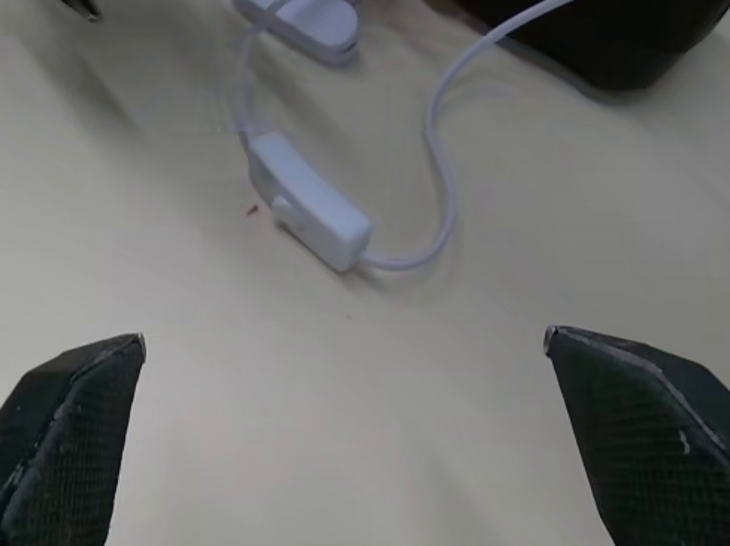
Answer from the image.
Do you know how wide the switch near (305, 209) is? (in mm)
Approx. 25 millimetres.

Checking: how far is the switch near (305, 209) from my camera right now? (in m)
Approx. 0.23 metres.

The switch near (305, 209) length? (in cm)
Approx. 7 centimetres.

